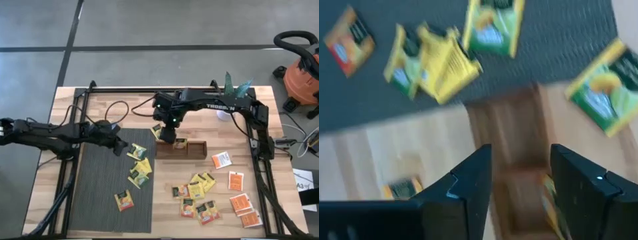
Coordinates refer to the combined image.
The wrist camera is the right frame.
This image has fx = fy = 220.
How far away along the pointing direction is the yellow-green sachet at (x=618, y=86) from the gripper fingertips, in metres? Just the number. 0.123
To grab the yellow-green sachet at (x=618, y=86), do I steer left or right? right
